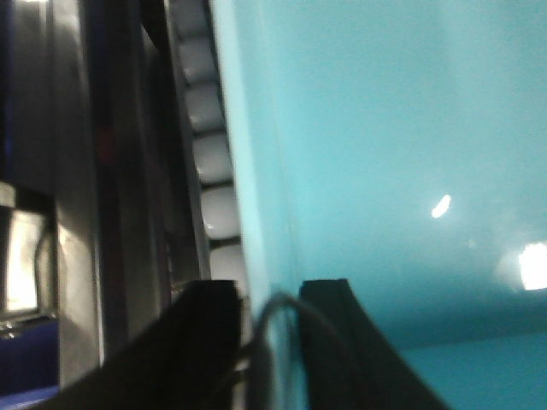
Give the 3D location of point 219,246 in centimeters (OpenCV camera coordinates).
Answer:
(-2.5, 3.4, 23.6)

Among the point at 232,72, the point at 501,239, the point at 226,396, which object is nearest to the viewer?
the point at 226,396

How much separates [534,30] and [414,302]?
0.137 meters

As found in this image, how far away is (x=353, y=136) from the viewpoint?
0.216 m

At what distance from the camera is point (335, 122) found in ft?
0.716

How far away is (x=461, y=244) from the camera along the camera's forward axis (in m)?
0.203

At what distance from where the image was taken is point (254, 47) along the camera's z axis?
12.4cm

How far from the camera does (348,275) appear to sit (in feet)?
0.678

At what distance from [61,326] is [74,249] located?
4.2 centimetres

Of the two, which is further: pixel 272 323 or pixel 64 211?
pixel 64 211

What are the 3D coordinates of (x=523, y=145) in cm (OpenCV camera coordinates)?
(12.3, -1.9, 20.0)

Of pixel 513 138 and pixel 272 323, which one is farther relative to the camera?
pixel 513 138

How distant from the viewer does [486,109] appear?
0.203m

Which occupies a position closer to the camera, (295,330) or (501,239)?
(295,330)

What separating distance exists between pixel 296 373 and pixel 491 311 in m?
0.146

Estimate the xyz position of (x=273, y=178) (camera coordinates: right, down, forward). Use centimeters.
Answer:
(0.4, -0.3, 16.4)

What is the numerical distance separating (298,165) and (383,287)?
73 mm

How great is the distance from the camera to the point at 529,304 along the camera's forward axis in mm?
196

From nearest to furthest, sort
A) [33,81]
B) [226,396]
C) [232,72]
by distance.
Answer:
[226,396], [232,72], [33,81]

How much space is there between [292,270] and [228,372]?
0.322ft

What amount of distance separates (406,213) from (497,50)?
0.289 ft

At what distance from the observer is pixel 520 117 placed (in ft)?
0.655

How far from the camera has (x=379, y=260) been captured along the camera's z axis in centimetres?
20.7
